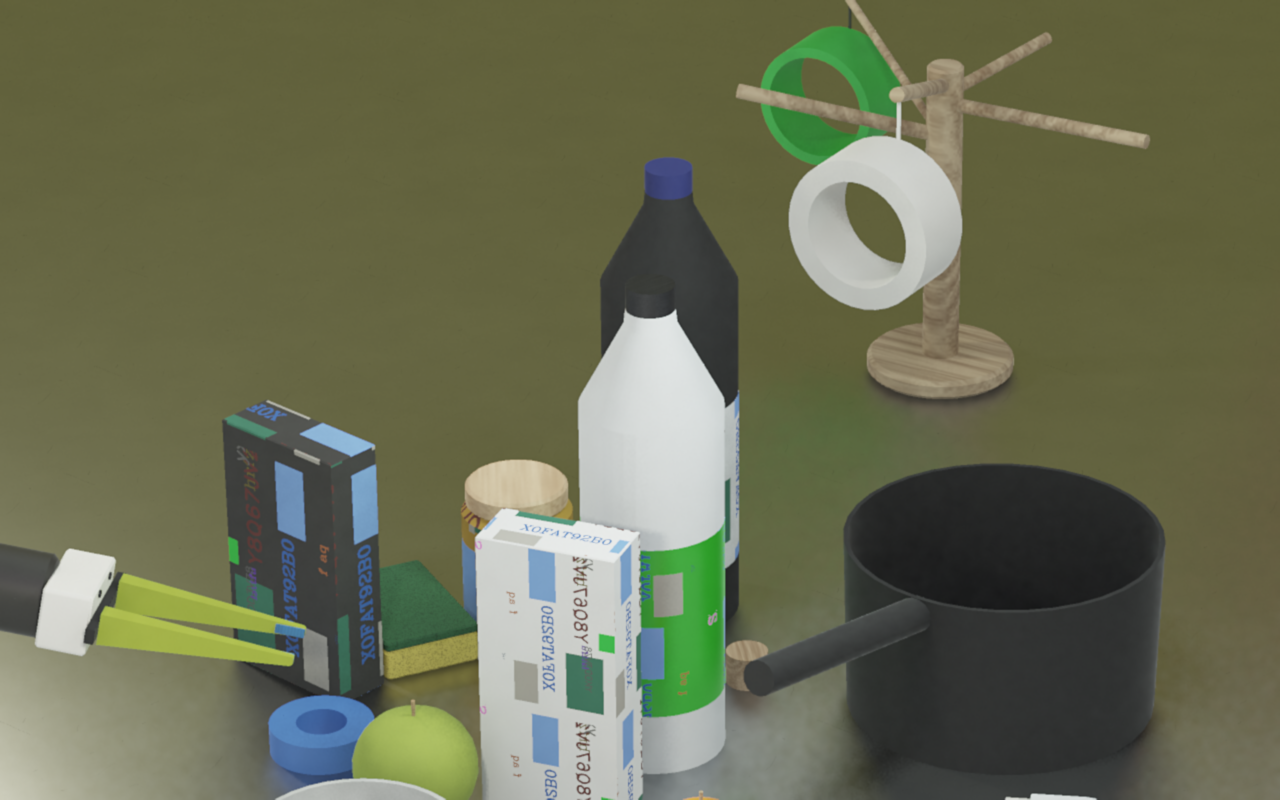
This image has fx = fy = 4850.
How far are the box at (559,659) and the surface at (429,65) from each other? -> ~123 cm.
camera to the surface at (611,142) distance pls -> ~388 cm.
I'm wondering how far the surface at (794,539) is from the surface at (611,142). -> ~70 cm.
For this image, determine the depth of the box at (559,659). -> ~289 cm.
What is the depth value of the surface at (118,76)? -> ~401 cm.
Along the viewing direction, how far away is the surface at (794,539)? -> ~326 cm.
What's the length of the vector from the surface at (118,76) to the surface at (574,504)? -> ~87 cm.
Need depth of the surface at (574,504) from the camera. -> ~331 cm.
